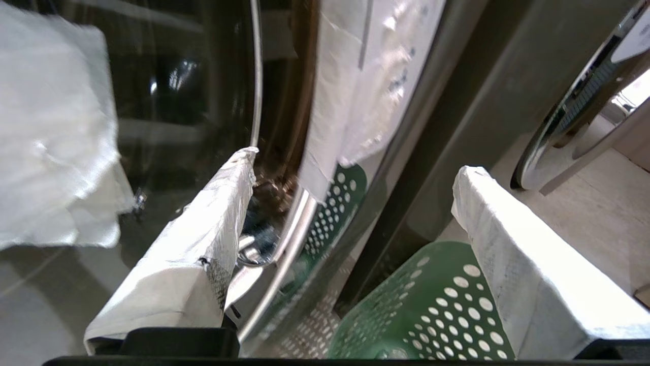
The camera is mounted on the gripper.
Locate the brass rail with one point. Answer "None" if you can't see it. None
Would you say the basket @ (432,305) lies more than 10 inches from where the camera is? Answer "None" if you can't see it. Yes
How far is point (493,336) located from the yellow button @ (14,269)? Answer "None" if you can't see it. None
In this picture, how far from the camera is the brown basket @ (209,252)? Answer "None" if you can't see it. None
